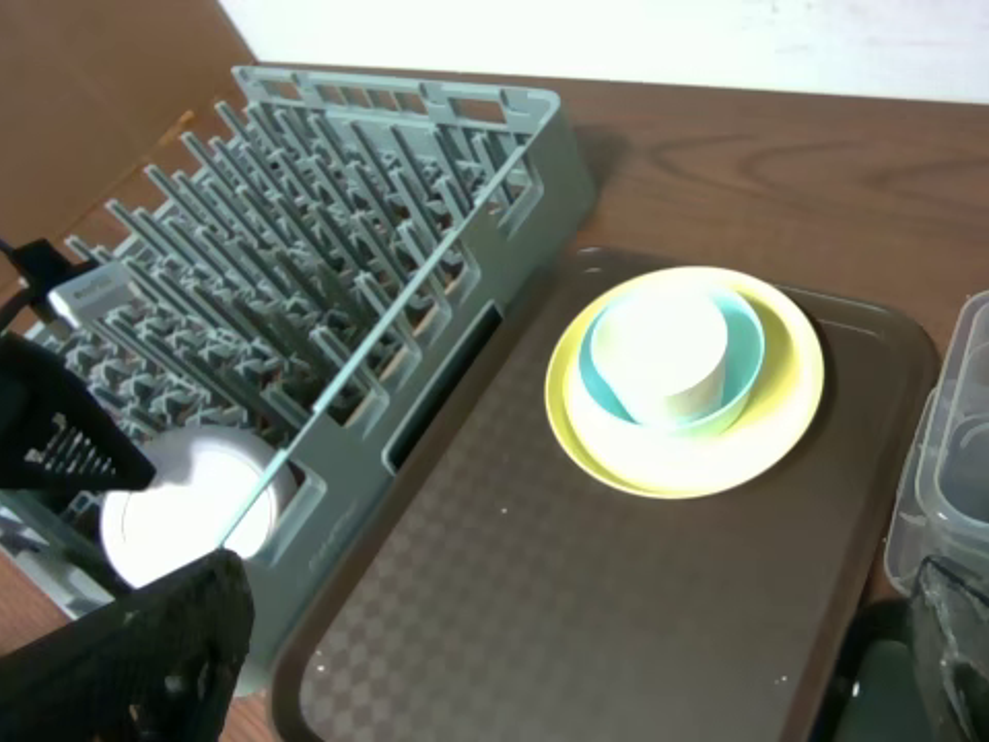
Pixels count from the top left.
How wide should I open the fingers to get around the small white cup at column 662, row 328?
2.9 inches
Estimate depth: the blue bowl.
15.9 inches
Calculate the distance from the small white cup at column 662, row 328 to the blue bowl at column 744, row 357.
2.4 inches
